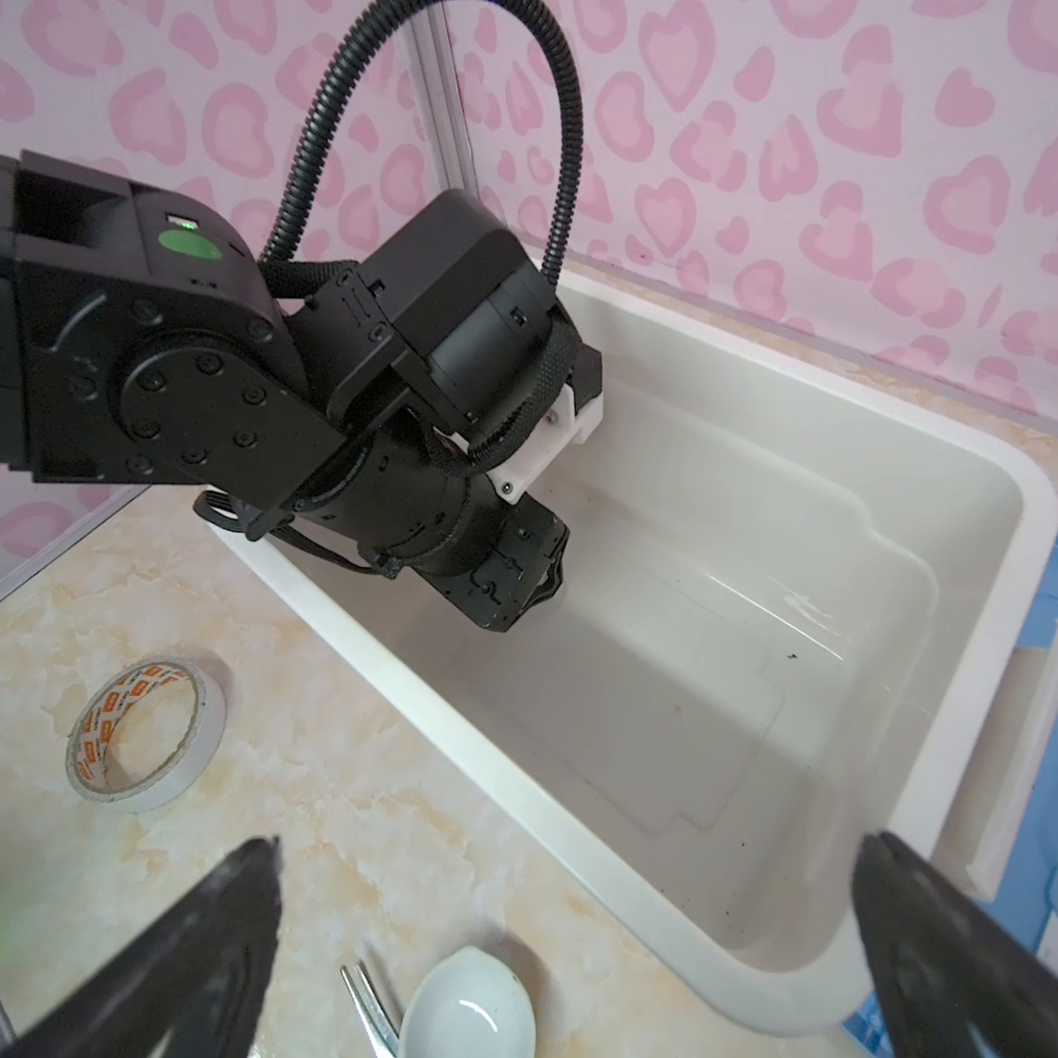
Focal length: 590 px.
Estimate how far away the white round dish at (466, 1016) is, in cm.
29.5
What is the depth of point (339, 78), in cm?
15.9
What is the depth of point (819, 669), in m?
0.383
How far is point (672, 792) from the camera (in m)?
0.350
